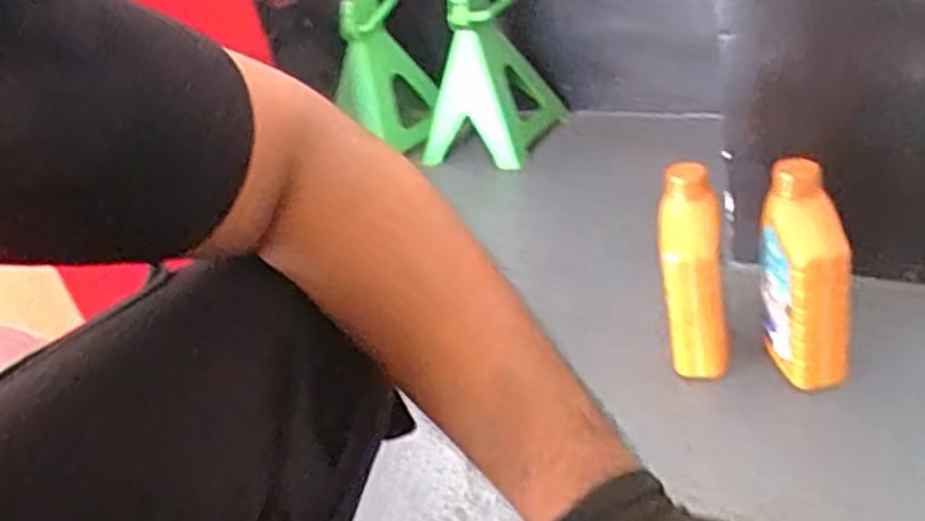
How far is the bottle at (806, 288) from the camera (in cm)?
80.8
